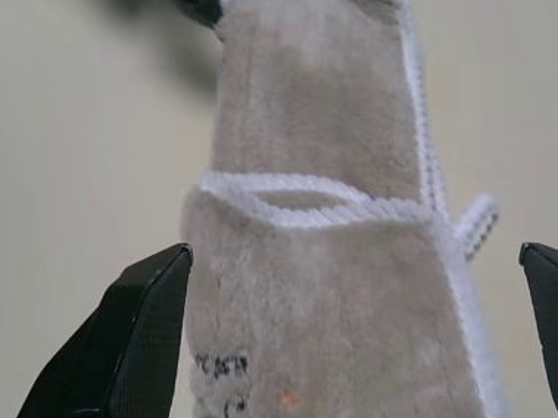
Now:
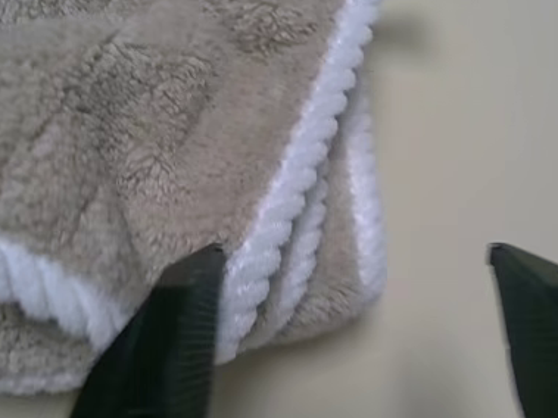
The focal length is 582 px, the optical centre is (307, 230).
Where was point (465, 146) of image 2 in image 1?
out of view
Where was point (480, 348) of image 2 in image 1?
out of view
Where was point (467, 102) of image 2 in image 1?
out of view
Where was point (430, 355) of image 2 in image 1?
out of view
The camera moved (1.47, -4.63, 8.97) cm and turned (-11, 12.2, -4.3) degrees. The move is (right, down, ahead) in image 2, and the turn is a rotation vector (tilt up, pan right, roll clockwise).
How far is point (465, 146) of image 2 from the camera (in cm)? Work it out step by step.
Match in image 1: out of view, so can't triangulate
Depth: about 22.1 cm
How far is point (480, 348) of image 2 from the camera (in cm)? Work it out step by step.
Match in image 1: out of view, so can't triangulate
Depth: about 20.2 cm
